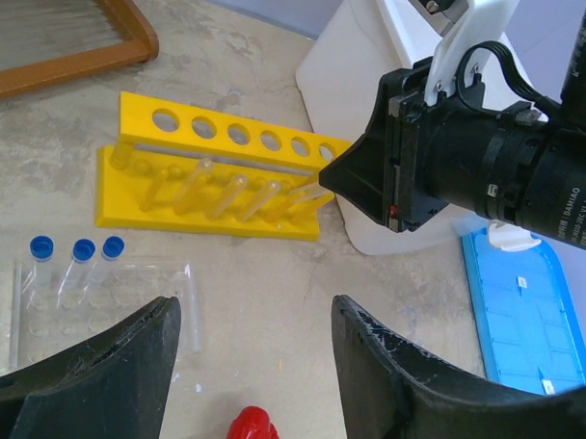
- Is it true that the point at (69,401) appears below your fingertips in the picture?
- yes
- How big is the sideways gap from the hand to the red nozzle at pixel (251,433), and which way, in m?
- 0.012 m to the left
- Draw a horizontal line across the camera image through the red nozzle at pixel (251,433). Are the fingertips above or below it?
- above
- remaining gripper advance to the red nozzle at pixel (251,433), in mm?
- 17 mm
